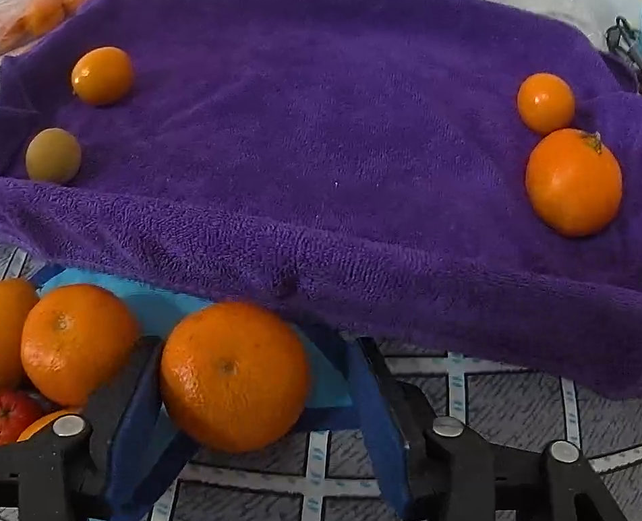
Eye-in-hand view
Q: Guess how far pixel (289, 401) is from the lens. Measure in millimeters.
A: 99
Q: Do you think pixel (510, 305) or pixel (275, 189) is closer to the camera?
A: pixel (510, 305)
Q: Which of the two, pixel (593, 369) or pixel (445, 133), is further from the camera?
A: pixel (445, 133)
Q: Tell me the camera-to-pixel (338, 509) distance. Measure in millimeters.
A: 101
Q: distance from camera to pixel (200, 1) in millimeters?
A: 227
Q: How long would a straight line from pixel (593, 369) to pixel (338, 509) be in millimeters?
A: 91
